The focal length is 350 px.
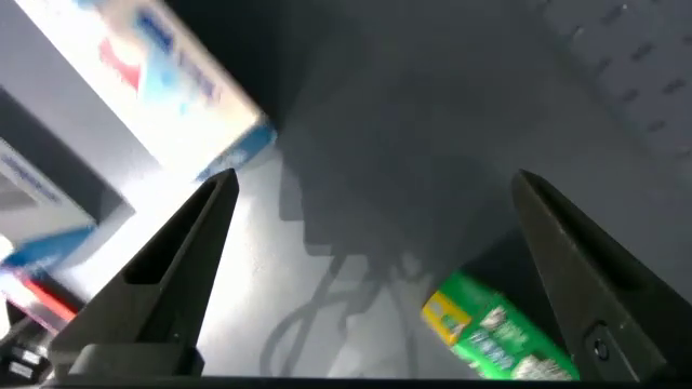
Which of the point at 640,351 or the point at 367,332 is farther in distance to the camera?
the point at 367,332

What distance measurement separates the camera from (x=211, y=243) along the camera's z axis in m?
0.101

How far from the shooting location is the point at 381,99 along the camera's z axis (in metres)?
0.206

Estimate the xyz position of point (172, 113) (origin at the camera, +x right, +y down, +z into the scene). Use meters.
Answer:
(-0.065, -0.031, 0.133)

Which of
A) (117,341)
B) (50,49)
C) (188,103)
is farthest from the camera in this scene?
(50,49)

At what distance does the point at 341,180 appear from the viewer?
0.206 meters

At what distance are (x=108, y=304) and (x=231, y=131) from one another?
0.261 feet

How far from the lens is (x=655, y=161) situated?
0.222m

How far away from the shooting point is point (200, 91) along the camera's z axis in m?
0.132

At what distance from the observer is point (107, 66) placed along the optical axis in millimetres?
130

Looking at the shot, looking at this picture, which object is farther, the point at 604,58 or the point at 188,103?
the point at 604,58

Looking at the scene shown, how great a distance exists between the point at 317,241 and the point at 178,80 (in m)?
0.113

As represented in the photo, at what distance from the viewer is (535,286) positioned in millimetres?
221

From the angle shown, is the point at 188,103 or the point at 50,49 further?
the point at 50,49

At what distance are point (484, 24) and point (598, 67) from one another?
0.070 m

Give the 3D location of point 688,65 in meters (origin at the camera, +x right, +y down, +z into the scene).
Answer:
(0.167, -0.063, 0.170)

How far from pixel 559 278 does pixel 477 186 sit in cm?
12.8

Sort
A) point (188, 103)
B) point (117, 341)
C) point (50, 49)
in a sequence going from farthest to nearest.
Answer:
point (50, 49)
point (188, 103)
point (117, 341)

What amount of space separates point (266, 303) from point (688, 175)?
272 millimetres

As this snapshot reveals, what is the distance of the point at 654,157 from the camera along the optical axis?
0.221 meters

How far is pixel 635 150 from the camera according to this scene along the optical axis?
221 millimetres

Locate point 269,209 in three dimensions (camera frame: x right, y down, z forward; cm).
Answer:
(-4.3, 0.8, 20.3)

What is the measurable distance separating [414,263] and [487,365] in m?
0.065
